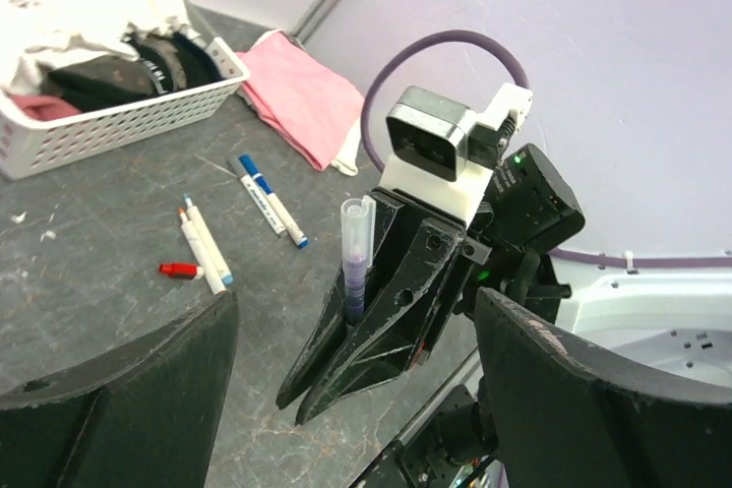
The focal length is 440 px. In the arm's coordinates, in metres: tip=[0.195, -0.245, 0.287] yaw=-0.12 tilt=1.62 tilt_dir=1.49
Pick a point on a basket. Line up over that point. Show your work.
Basket: pixel (29, 146)
Where the gripper would land: (98, 481)
Gap right in the picture ≈ -0.145 m
Gap up in the picture ≈ 0.199 m
Picture right, in the arm's axes = (cos(yaw), sin(yaw)) = (cos(-0.12), sin(-0.12)) = (0.993, -0.120)
Picture up, in the arm's axes = (-sin(yaw), cos(yaw)) = (0.120, 0.993)
Move = gap right * picture right + gap up * picture up = -0.145 * (0.993, -0.120) + 0.199 * (0.120, 0.993) = (-0.120, 0.215) m
Goal = tip + move = (0.195, -0.245) + (-0.120, 0.215) = (0.075, -0.030) m
Distance to move = sqrt((-0.120)^2 + 0.215^2) = 0.246 m
Lined up before the move (within 0.02 m)? 0.246 >= 0.02, so no
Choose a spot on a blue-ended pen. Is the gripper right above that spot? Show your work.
Blue-ended pen: pixel (296, 234)
Where the gripper would land: (98, 481)
Gap right in the picture ≈ 0.122 m
Gap up in the picture ≈ 0.306 m
Picture right, in the arm's axes = (cos(yaw), sin(yaw)) = (cos(-0.12), sin(-0.12)) = (0.993, -0.120)
Picture up, in the arm's axes = (-sin(yaw), cos(yaw)) = (0.120, 0.993)
Move = gap right * picture right + gap up * picture up = 0.122 * (0.993, -0.120) + 0.306 * (0.120, 0.993) = (0.158, 0.289) m
Goal = tip + move = (0.195, -0.245) + (0.158, 0.289) = (0.353, 0.044) m
Distance to move = sqrt(0.158^2 + 0.289^2) = 0.329 m
Lined up (within 0.02 m)? 0.329 >= 0.02, so no
